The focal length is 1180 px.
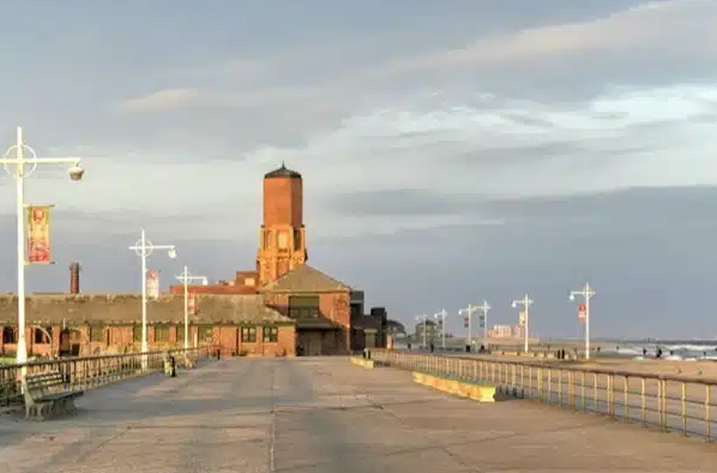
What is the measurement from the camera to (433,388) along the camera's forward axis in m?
42.2

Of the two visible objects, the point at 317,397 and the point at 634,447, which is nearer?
the point at 634,447

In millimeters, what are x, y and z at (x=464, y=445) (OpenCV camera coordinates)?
(1760, 3480, 19672)

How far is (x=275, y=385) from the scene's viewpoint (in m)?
43.1

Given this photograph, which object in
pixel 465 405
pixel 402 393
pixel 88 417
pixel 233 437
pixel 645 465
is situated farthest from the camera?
pixel 402 393

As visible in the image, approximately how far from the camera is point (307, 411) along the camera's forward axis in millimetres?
28475

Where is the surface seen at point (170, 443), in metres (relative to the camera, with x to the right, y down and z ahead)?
(-3.14, 3.47, 19.55)

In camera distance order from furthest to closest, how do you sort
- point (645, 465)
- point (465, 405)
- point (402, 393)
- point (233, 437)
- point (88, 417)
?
point (402, 393) → point (465, 405) → point (88, 417) → point (233, 437) → point (645, 465)

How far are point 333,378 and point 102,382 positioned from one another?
10.9 meters

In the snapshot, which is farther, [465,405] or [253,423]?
[465,405]

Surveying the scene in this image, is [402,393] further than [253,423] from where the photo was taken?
Yes

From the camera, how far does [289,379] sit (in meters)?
49.2

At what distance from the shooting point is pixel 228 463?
16.3m

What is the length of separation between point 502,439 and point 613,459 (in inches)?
139

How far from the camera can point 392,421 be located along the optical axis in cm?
2513

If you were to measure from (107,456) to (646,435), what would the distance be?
1009 cm

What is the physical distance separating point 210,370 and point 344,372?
838cm

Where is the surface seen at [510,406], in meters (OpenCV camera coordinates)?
(3.95, 4.44, 31.03)

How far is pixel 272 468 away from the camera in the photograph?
1575cm

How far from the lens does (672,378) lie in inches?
828

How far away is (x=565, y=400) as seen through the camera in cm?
3470

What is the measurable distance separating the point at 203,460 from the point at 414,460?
120 inches

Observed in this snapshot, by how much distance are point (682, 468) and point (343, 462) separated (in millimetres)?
4642
